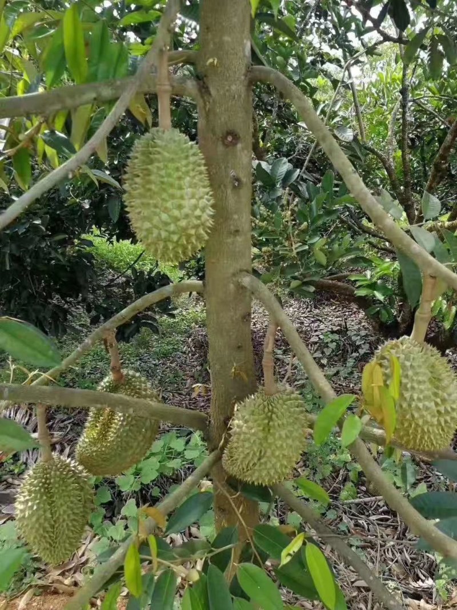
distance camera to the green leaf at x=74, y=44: 1.3 m.
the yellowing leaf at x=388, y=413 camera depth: 1.1 m.
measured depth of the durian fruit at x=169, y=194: 1.3 m.
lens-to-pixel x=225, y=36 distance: 1.4 m.
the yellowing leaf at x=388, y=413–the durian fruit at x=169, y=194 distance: 0.6 m.
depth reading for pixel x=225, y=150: 1.4 m.
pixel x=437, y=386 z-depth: 1.4 m.
